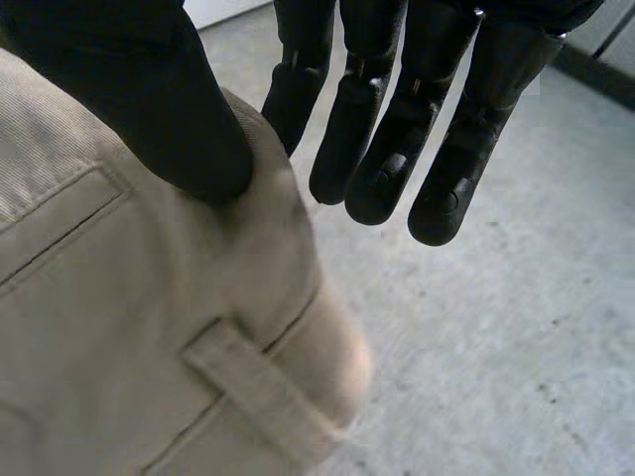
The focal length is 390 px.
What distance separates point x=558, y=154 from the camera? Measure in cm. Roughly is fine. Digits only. 103
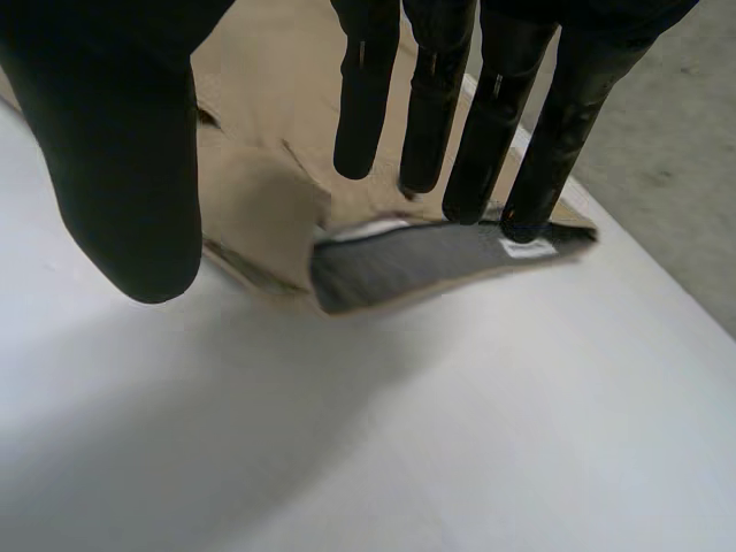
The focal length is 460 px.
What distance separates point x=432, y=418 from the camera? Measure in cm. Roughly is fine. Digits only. 27
